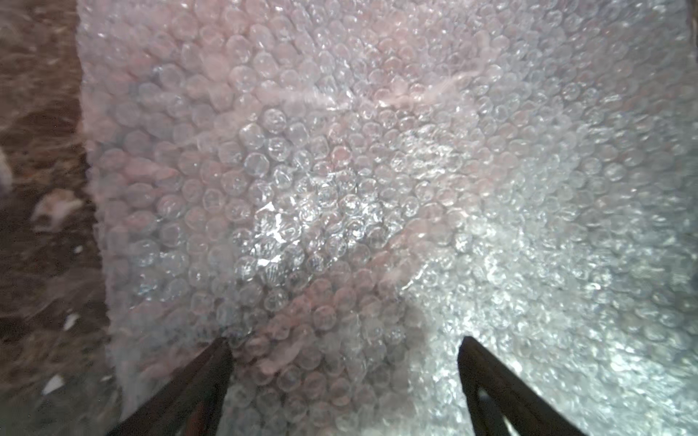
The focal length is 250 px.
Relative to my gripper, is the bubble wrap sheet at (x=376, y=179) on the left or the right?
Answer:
right
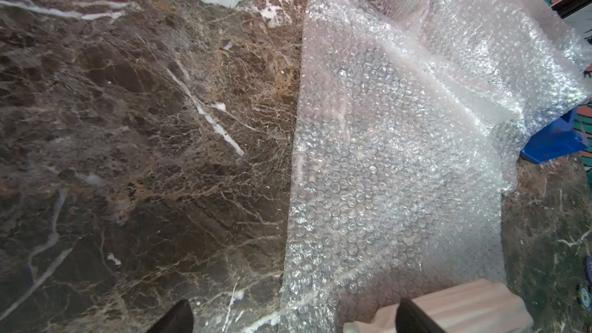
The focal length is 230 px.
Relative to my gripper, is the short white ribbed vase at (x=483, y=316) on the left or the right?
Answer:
right
